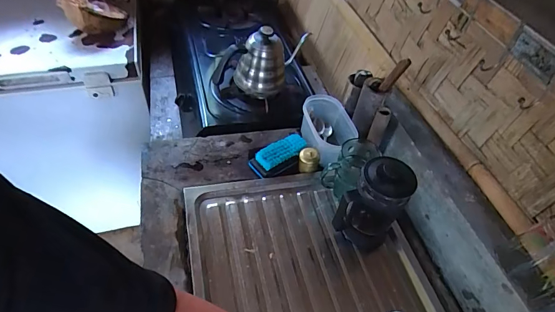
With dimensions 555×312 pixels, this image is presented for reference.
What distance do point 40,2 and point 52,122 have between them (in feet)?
1.213

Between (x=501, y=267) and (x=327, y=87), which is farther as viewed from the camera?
(x=327, y=87)

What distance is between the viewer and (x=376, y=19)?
92.7 cm

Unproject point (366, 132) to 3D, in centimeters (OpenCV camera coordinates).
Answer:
(19.3, -5.0, 75.8)

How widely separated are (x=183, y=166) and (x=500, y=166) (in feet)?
1.988

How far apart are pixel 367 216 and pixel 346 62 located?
55.9 cm

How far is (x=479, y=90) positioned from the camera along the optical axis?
64.2 cm

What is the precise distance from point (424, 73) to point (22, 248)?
74.9 centimetres

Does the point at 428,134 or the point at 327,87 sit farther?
the point at 327,87

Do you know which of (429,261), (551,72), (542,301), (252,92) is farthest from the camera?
(252,92)

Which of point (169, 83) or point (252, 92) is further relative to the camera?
point (169, 83)

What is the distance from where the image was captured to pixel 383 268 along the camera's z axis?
666 mm

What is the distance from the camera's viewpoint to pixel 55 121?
1.070 m

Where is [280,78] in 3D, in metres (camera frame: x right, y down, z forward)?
(0.007, -0.206, 0.934)

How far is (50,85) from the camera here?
996 millimetres

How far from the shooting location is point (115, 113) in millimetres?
1104

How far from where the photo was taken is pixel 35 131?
1.065 metres

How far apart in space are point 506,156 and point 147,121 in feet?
3.216

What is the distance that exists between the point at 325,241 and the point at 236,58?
0.555m

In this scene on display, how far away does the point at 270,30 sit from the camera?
2.776ft

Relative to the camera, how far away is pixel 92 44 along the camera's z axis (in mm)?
1041

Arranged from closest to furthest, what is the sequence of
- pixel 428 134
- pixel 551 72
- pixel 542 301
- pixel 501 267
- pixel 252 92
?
pixel 551 72 → pixel 542 301 → pixel 501 267 → pixel 428 134 → pixel 252 92

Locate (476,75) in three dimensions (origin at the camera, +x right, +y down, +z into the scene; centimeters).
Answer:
(36.4, -14.8, 64.4)
